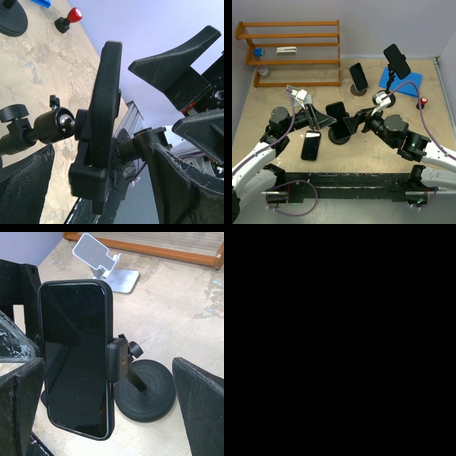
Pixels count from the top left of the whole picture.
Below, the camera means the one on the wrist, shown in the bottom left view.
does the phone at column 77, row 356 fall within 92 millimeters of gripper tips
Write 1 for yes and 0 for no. 1
